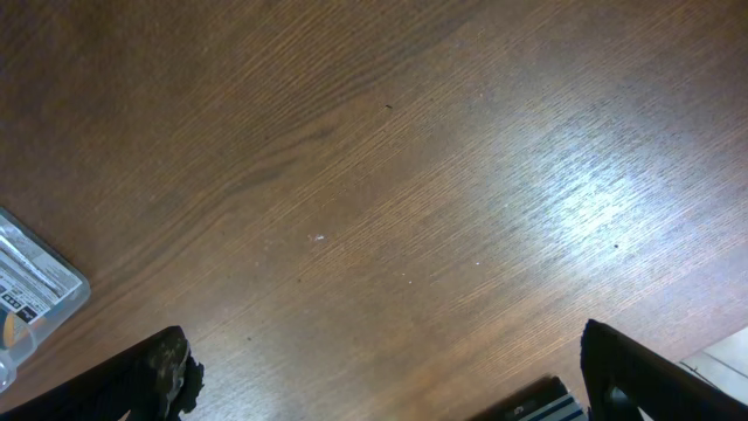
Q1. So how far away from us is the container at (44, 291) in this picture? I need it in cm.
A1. about 27.8 centimetres

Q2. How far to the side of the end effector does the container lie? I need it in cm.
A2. 24.2 centimetres to the left

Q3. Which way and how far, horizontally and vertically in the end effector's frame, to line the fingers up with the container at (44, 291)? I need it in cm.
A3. 24.2 centimetres to the left, 10.0 centimetres down

